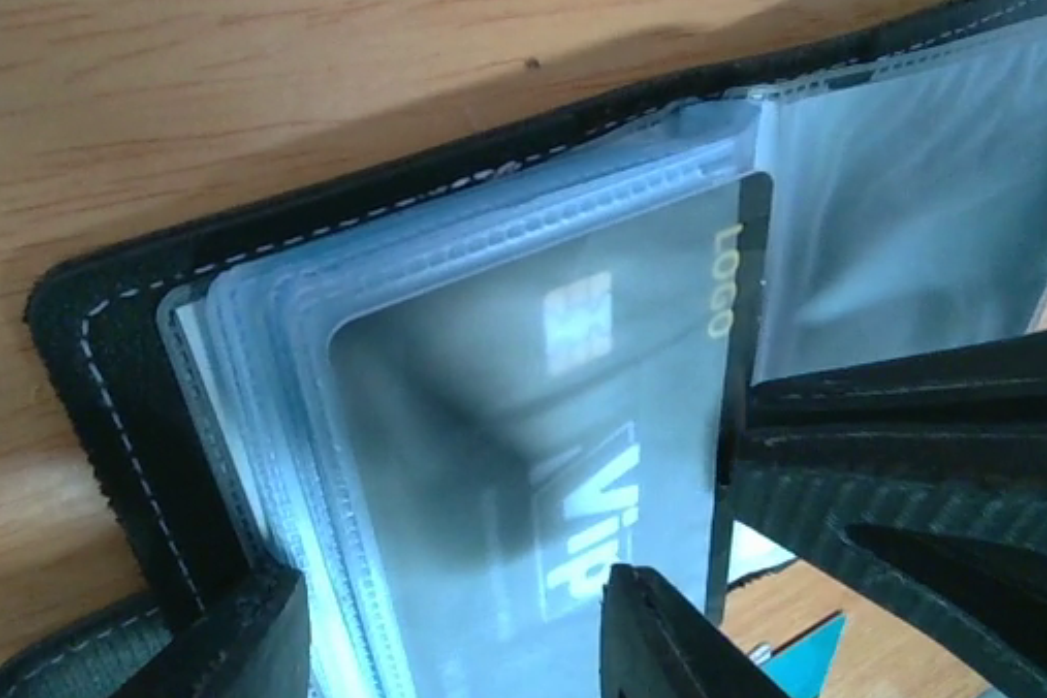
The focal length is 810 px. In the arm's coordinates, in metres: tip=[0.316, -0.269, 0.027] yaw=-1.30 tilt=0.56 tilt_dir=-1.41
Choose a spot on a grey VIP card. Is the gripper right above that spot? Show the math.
Grey VIP card: pixel (531, 405)
Spot straight below the gripper: (442, 591)
Offset right in the picture ~ 0.011 m
Offset up in the picture ~ 0.024 m
Picture right, in the arm's axes = (cos(yaw), sin(yaw)) = (cos(-1.30), sin(-1.30)) = (0.267, -0.964)
Picture up, in the arm's axes = (-sin(yaw), cos(yaw)) = (0.964, 0.267)
Move = offset right * picture right + offset up * picture up = 0.011 * (0.267, -0.964) + 0.024 * (0.964, 0.267) = (0.026, -0.004) m
Target = tip + move = (0.316, -0.269) + (0.026, -0.004) = (0.342, -0.273) m
Distance to move = sqrt(0.026**2 + (-0.004)**2) = 0.026 m
Lined up (within 0.02 m)? 0.026 >= 0.02, so no
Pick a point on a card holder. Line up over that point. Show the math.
Card holder: pixel (114, 343)
Spot straight below the gripper: (442, 591)
Offset right in the picture ~ -0.029 m
Offset up in the picture ~ 0.038 m
Picture right, in the arm's axes = (cos(yaw), sin(yaw)) = (cos(-1.30), sin(-1.30)) = (0.267, -0.964)
Picture up, in the arm's axes = (-sin(yaw), cos(yaw)) = (0.964, 0.267)
Move = offset right * picture right + offset up * picture up = -0.029 * (0.267, -0.964) + 0.038 * (0.964, 0.267) = (0.029, 0.038) m
Target = tip + move = (0.316, -0.269) + (0.029, 0.038) = (0.345, -0.231) m
Distance to move = sqrt(0.029**2 + 0.038**2) = 0.048 m
Lined up before moving (within 0.02 m)? 0.048 >= 0.02, so no
